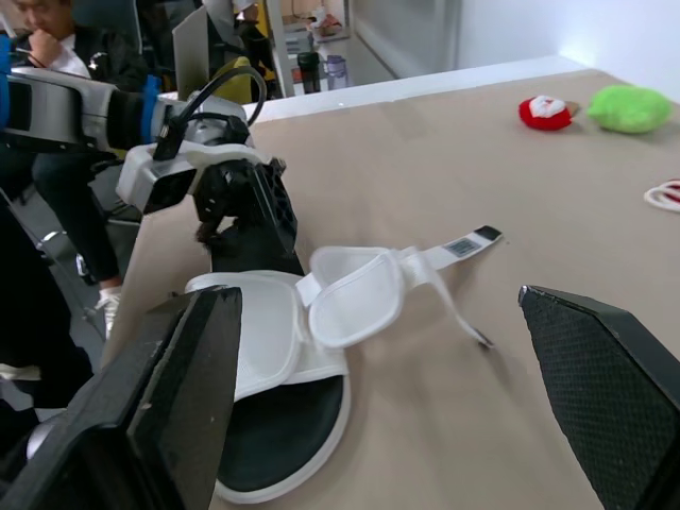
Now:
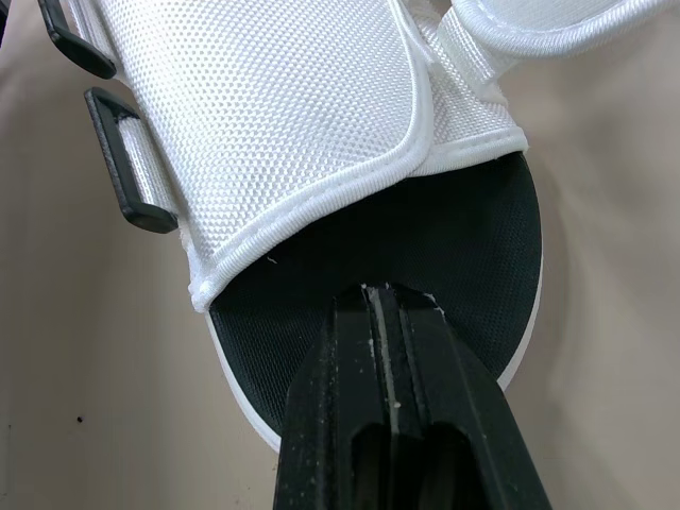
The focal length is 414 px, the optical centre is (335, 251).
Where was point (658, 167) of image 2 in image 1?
[413, 373]
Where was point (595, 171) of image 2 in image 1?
[382, 373]
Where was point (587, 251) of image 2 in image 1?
[362, 413]
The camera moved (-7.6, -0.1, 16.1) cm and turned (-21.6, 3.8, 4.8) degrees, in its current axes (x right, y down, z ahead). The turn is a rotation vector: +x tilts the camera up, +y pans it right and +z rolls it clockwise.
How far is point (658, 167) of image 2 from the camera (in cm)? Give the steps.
In image 1: (413, 373)
Lens distortion: too large to triangulate
Depth by eye ≈ 14.2 cm
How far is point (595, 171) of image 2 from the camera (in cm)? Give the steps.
In image 1: (382, 373)
Lens distortion: small
Without the rotation = (382, 373) rotated by (21.6, -3.8, -4.8) degrees = (356, 210)
Shift in x = 356 − 595 = -239 px
Pixels from centre = 356 − 335 = 21 px
Depth = (focal length × move right − pixels from centre × move ahead) ÷ shift = (414 × (-7.6) − 21 × 16.1) ÷ (-239) = (-3146.4 − 338.1) ÷ (-239) = -3484.5 ÷ (-239) = 14.6 cm
